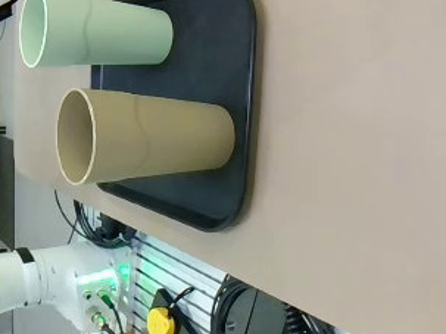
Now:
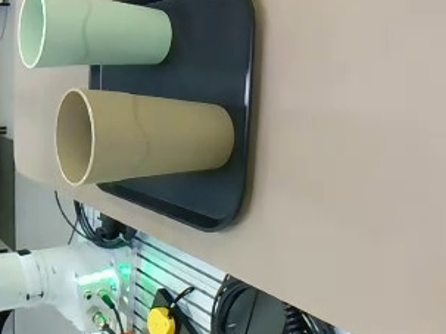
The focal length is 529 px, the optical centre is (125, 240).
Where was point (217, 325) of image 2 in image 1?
[216, 326]
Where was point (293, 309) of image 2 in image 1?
[293, 310]
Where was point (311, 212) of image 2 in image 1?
[311, 213]
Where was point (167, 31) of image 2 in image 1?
[168, 32]
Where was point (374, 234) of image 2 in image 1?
[375, 235]
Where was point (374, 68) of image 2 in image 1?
[375, 69]
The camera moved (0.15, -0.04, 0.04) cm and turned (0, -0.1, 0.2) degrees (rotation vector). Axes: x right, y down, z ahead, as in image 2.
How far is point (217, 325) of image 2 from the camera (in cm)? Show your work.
In image 1: (216, 326)
Lens distortion: small
With the camera's turn undone = (216, 326) rotated by (0, 0.1, -0.2) degrees = (217, 326)
Shift in y = 326 - 325 = 1 px, too small to triangulate
Depth ~ 76.6 cm
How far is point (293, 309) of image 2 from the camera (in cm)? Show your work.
In image 1: (293, 310)
Lens distortion: too large to triangulate
Depth ~ 62.6 cm
